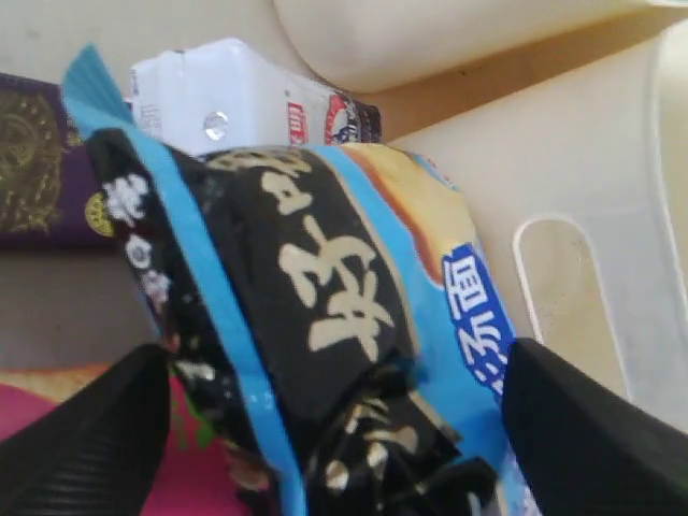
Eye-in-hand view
### From where this photo was taken, how far away is the small white box seen at (215, 97) (inches)?
About 5.7 in.

### What's the spacing between the jaw tips and the dark purple box seen at (32, 161) (inches)?
About 4.2 in.

### What's the spacing between the jaw tips and the blue-black bag seen at (323, 301) (inches)?
Distance is 1.4 in.

### How should the TCP move vertically in its camera image, up or down, to point straight at the small white box seen at (215, 97)?
Up in the wrist-cam view.

### Which side of the fingers is the small white box seen at (215, 97) on, and how far over (inches)?
My estimate is 1.3 in to the left.

